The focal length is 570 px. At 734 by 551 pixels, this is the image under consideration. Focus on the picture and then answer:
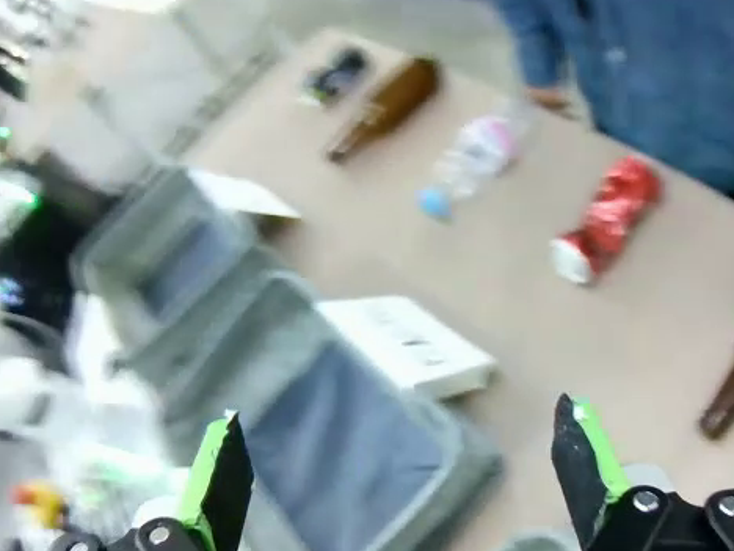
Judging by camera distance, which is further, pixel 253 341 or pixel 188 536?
pixel 253 341

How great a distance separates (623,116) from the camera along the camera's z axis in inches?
23.07

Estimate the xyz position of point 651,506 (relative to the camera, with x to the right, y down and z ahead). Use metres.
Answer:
(0.054, 0.044, 0.093)

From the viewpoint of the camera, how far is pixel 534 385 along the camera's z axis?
486 mm

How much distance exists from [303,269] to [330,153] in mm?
158

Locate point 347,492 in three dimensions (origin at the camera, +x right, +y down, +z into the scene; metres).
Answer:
(-0.019, 0.202, 0.509)

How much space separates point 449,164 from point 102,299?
0.491m

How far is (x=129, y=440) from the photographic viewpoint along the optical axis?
80.6 cm

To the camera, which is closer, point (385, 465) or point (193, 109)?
point (385, 465)

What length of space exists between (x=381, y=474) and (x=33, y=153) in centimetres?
166.2

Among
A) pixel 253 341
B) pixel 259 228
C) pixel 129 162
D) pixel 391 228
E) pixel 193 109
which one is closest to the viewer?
pixel 253 341

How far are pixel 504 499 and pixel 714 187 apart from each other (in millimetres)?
423

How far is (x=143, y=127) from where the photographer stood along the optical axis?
201.8 cm

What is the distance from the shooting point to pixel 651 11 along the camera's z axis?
44.3 cm

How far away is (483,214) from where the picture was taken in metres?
0.609

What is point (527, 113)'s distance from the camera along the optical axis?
641 mm

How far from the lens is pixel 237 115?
3.168 feet

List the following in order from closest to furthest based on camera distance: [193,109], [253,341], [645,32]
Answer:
[645,32], [253,341], [193,109]

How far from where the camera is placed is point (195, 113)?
2.191m

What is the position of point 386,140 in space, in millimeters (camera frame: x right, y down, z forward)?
(26, -179, 746)

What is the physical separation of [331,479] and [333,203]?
1.162 feet

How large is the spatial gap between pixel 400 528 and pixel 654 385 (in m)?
0.241

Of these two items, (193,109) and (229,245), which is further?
(193,109)
